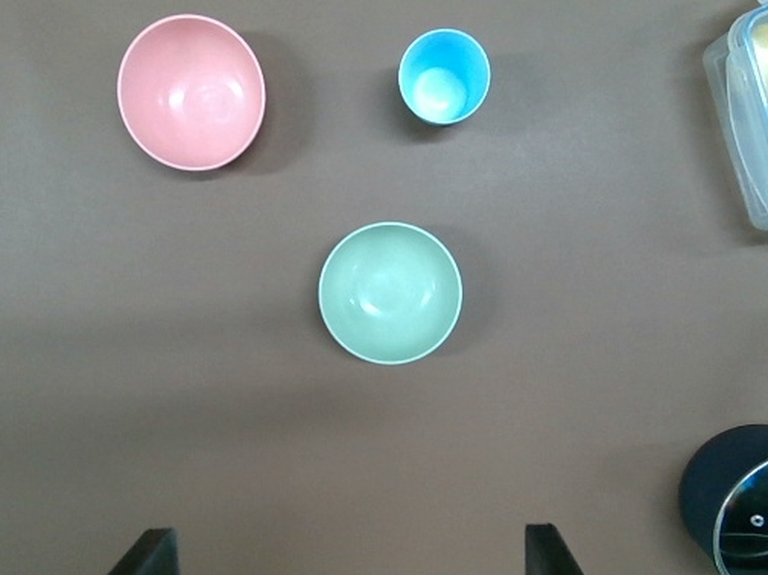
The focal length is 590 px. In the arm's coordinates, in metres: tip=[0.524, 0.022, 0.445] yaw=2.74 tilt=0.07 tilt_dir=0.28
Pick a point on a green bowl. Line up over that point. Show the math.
Green bowl: at (391, 292)
Where the gripper would land: (402, 307)
Gap right in the picture: about -0.011 m
Gap up in the picture: about 0.016 m
Picture right, in the arm's axes = (cos(yaw), sin(yaw)) = (cos(2.74), sin(2.74)) = (-0.920, 0.391)
Picture up, in the arm's axes = (-sin(yaw), cos(yaw)) = (-0.391, -0.920)
Move = gap right * picture right + gap up * picture up = -0.011 * (-0.920, 0.391) + 0.016 * (-0.391, -0.920) = (0.004, -0.019) m
Goal = tip + move = (0.524, 0.022) + (0.004, -0.019) = (0.528, 0.003) m
Length of the move = sqrt(0.004^2 + (-0.019)^2) = 0.019 m
Lined up before the move (within 0.02 m)? 0.019 < 0.02, so yes
